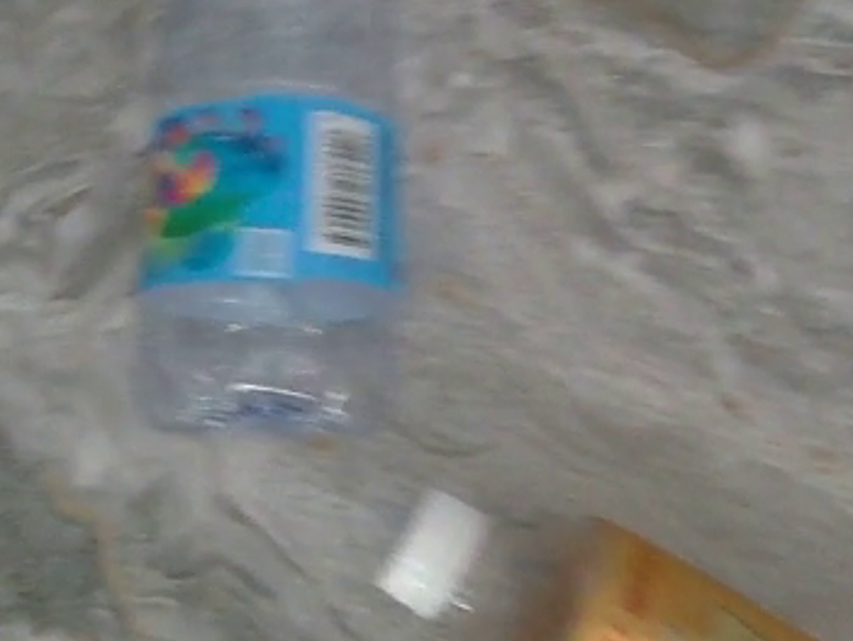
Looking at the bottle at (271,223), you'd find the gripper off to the right in this shot.
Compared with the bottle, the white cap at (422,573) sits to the right in the photo.
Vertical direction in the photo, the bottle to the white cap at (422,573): down.
